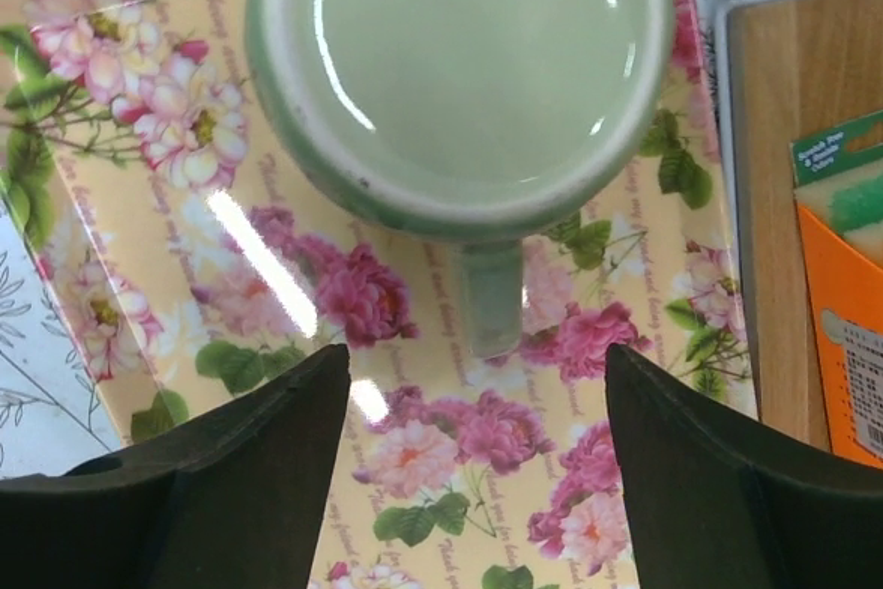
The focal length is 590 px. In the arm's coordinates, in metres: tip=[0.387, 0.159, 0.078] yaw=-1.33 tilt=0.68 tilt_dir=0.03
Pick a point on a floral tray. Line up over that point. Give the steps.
Floral tray: at (174, 230)
Spot straight below the gripper: (450, 299)
Error right in the picture ≈ -0.088 m
Error up in the picture ≈ 0.026 m
Picture right, in the arm's axes = (cos(yaw), sin(yaw)) = (cos(-1.33), sin(-1.33)) = (0.238, -0.971)
Picture up, in the arm's axes = (-sin(yaw), cos(yaw)) = (0.971, 0.238)
Move = error right × picture right + error up × picture up = -0.088 × (0.238, -0.971) + 0.026 × (0.971, 0.238) = (0.004, 0.092) m
New position = tip + move = (0.387, 0.159) + (0.004, 0.092) = (0.391, 0.251) m
Distance to move = √(0.004² + 0.092²) = 0.092 m
Lined up before the move (within 0.02 m)? 0.092 ≥ 0.02, so no
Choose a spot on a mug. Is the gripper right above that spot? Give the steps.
Mug: at (458, 65)
Spot straight below the gripper: (450, 299)
Error right in the picture ≈ -0.008 m
Error up in the picture ≈ 0.066 m
Picture right, in the arm's axes = (cos(yaw), sin(yaw)) = (cos(-1.33), sin(-1.33)) = (0.238, -0.971)
Picture up, in the arm's axes = (-sin(yaw), cos(yaw)) = (0.971, 0.238)
Move = error right × picture right + error up × picture up = -0.008 × (0.238, -0.971) + 0.066 × (0.971, 0.238) = (0.062, 0.023) m
New position = tip + move = (0.387, 0.159) + (0.062, 0.023) = (0.449, 0.182) m
Distance to move = √(0.062² + 0.023²) = 0.066 m
Lined up (within 0.02 m)? 0.066 ≥ 0.02, so no
